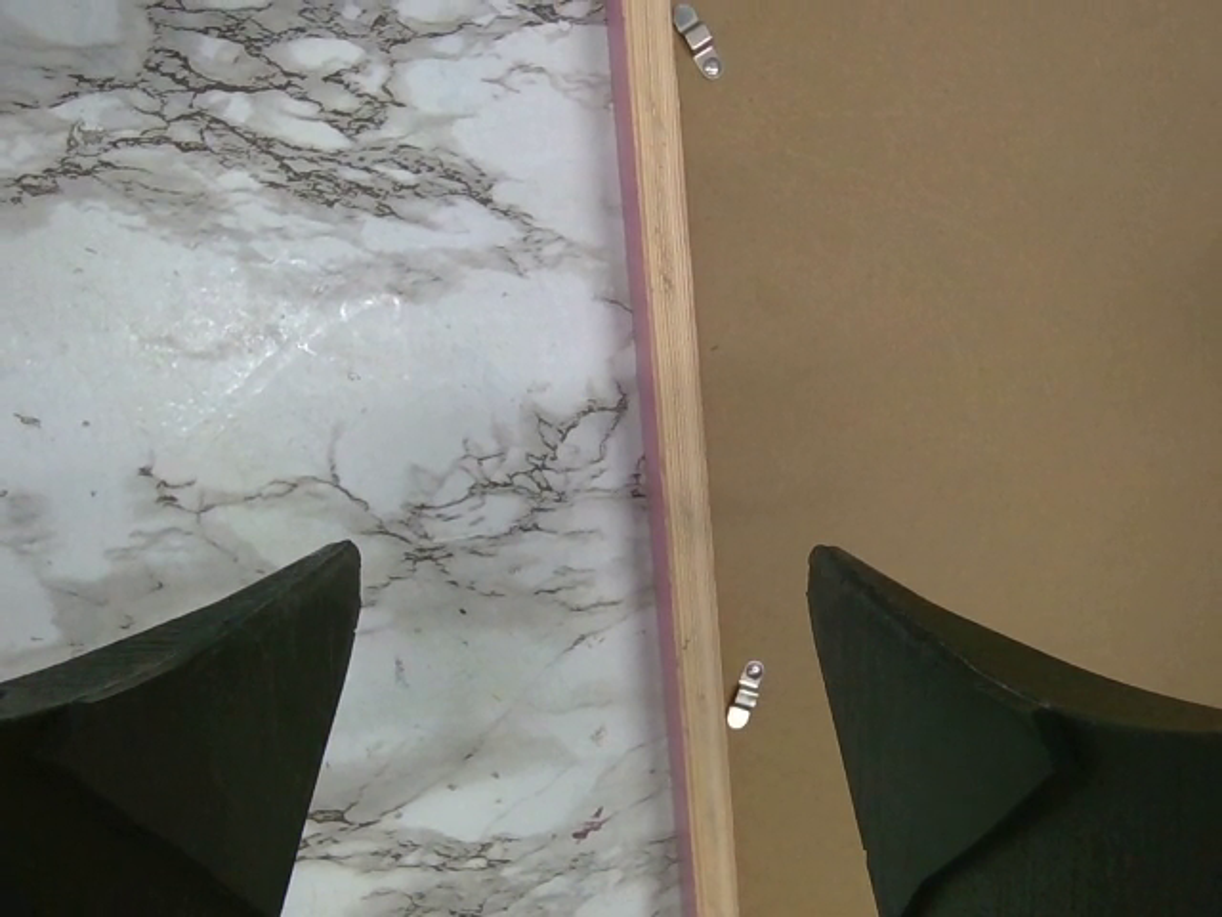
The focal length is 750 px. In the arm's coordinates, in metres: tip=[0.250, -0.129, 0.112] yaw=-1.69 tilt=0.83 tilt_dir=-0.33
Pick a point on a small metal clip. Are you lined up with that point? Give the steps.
Small metal clip: at (745, 702)
Going straight down, the gripper lands at: (528, 505)
Error right in the picture ≈ 0.074 m
Error up in the picture ≈ -0.071 m
Picture right, in the arm's axes = (cos(yaw), sin(yaw)) = (cos(-1.69), sin(-1.69)) = (-0.119, -0.993)
Picture up, in the arm's axes = (-sin(yaw), cos(yaw)) = (0.993, -0.119)
Move = error right · picture right + error up · picture up = 0.074 · (-0.119, -0.993) + (-0.071) · (0.993, -0.119) = (-0.079, -0.065) m
New position = tip + move = (0.250, -0.129) + (-0.079, -0.065) = (0.171, -0.194) m
Length of the move = √((-0.079)² + (-0.065)²) = 0.102 m
Lined up (within 0.02 m)? 0.102 ≥ 0.02, so no
